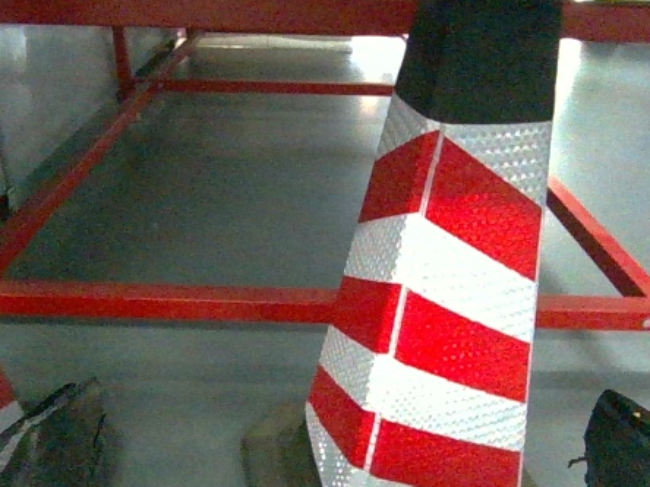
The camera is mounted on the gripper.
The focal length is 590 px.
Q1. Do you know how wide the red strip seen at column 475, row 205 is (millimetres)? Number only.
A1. 54

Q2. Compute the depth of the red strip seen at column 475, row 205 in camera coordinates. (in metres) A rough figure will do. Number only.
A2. 0.46

